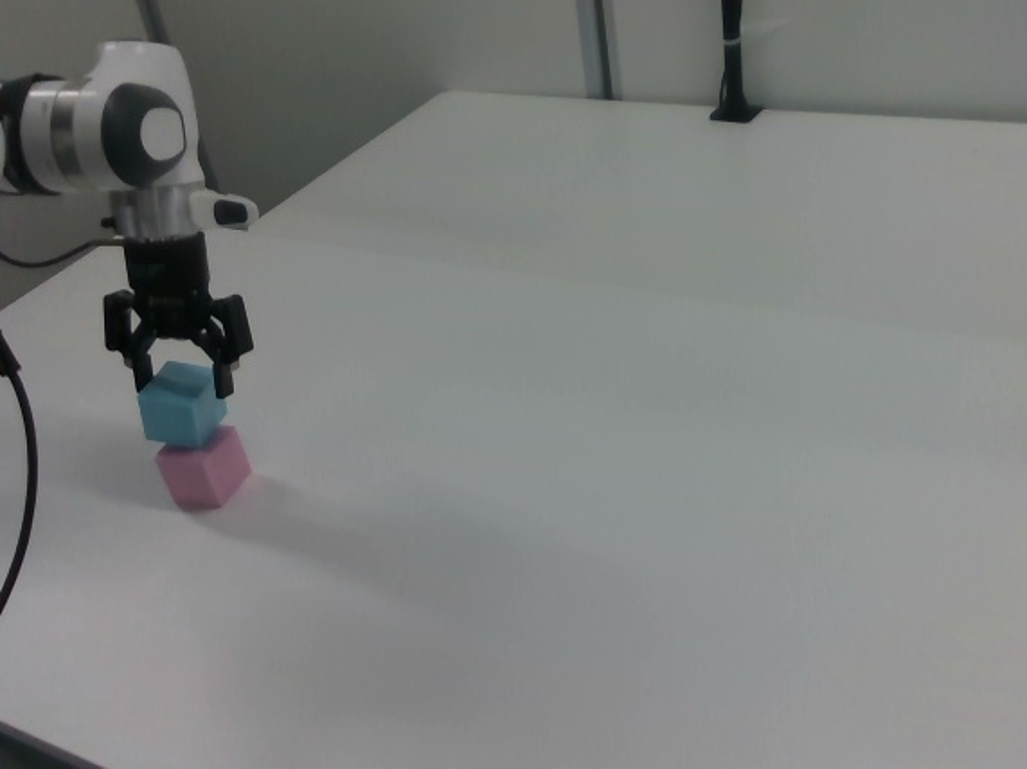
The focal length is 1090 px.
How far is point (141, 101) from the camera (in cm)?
93.5
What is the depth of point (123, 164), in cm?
92.5
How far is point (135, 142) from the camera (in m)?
0.925
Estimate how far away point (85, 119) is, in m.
0.909
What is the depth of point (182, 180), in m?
1.031
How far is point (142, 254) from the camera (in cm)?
103.9
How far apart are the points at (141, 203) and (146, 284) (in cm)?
8.0
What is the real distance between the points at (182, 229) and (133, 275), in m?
0.069
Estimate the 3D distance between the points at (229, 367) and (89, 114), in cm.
29.0
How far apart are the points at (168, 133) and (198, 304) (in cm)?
18.2
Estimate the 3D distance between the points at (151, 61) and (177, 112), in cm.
5.2
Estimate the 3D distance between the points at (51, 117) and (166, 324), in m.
0.246
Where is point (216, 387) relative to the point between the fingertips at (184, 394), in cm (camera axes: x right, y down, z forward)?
4.2, -0.9, -2.6
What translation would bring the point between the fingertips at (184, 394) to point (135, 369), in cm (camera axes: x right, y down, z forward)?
-4.7, -2.6, -0.6
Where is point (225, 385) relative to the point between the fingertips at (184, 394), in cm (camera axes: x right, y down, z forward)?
5.0, -1.0, -2.5
